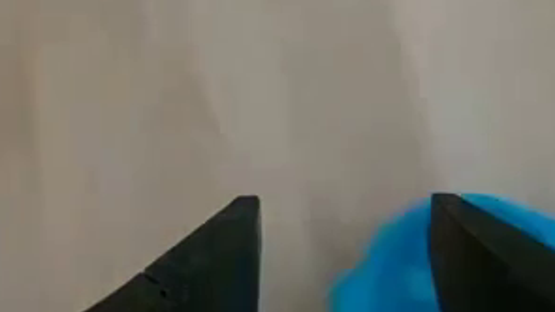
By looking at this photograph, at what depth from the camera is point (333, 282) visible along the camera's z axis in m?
0.21

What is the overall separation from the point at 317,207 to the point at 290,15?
0.07 metres

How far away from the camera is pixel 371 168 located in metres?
0.21

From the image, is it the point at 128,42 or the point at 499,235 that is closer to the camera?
the point at 499,235

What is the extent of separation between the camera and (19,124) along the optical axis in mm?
222

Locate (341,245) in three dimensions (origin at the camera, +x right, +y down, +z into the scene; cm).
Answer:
(2.2, 3.0, 21.0)

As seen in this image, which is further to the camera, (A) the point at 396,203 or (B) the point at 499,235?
(A) the point at 396,203

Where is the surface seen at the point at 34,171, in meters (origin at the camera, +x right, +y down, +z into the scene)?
(-0.087, 0.005, 0.218)

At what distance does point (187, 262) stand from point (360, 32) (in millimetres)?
165

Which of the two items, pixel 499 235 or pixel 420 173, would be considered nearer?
pixel 499 235

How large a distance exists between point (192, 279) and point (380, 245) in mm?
115

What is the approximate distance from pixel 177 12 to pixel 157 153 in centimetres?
5.5

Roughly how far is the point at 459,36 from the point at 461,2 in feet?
0.05

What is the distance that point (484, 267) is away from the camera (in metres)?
0.08

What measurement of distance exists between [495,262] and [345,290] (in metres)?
0.10

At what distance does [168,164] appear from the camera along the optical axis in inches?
8.56

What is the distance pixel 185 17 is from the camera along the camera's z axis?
0.23 metres

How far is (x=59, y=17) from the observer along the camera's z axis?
0.23 metres

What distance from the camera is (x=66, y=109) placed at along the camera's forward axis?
0.730 feet

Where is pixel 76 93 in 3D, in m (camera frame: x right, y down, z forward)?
(-0.074, -0.023, 0.224)

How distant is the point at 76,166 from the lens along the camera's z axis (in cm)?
21.8
